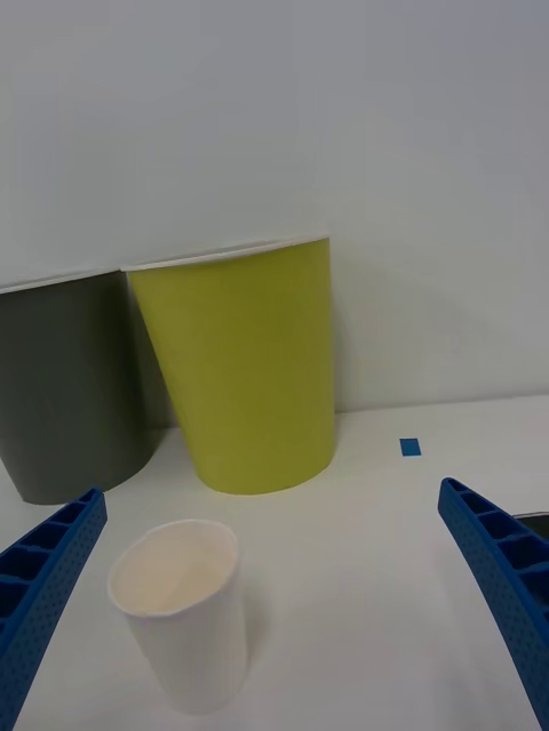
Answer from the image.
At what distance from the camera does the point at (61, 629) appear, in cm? 31.1 centimetres from the camera.
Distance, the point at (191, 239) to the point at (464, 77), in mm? 326 millimetres or so.
